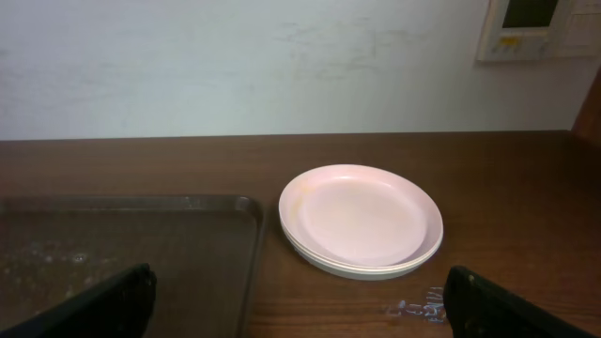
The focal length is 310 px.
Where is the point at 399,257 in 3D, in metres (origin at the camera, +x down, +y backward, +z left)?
(0.095, -0.321, -0.108)

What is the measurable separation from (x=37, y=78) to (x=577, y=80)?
3.315 feet

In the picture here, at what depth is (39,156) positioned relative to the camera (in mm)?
569

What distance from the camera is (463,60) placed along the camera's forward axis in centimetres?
54.4

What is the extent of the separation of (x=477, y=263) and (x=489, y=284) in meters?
0.284

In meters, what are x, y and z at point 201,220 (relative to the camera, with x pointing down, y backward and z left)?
(0.067, -0.389, 0.123)

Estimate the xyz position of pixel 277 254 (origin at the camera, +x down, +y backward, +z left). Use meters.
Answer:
(0.096, -0.335, 0.022)

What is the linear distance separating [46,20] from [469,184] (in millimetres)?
747

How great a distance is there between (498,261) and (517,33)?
417 millimetres

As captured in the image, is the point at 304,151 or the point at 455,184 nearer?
the point at 455,184

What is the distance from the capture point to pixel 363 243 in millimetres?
340

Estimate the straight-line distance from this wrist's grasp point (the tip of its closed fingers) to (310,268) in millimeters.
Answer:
233

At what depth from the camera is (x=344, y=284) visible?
11.72 inches

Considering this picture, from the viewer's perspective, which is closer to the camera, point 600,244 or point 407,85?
point 600,244

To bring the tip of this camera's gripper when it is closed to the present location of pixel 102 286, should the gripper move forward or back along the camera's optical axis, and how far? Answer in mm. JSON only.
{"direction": "back", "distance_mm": 20}

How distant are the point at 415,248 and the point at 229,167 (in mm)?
315

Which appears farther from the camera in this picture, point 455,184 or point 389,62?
point 389,62

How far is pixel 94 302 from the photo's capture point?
69mm

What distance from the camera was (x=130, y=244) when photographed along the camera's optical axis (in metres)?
0.354

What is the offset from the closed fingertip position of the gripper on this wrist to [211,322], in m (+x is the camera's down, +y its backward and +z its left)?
(0.101, -0.172, 0.075)

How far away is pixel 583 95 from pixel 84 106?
965 mm

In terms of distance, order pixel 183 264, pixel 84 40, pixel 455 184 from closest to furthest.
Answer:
pixel 183 264
pixel 455 184
pixel 84 40

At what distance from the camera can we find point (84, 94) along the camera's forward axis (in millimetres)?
588

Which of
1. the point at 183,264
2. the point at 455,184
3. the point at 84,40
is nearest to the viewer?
the point at 183,264

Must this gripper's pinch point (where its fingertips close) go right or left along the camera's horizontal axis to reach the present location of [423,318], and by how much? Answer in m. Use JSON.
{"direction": "right", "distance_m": 0.110}

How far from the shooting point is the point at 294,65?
0.556 m

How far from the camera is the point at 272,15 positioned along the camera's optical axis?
516 mm
